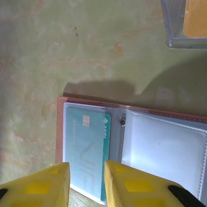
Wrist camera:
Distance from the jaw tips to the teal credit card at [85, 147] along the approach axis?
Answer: 65 millimeters
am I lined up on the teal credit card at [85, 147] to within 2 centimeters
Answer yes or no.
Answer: No
